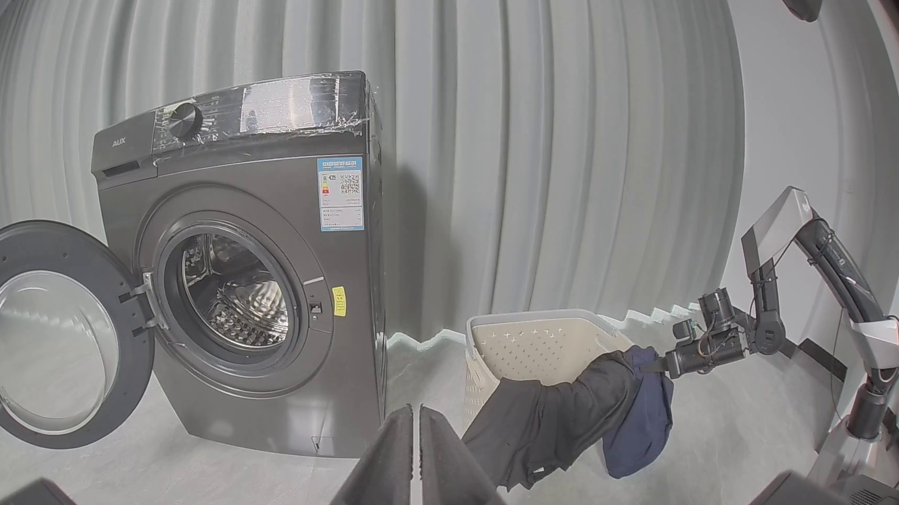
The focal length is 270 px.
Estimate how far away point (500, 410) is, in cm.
42.9
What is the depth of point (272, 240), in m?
0.42
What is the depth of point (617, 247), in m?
1.11
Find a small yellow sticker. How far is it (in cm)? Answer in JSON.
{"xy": [340, 300], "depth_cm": 45.0}
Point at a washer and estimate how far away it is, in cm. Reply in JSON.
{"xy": [252, 283], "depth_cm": 76.2}
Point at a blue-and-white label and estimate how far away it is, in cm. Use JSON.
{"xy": [340, 193], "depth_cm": 39.2}
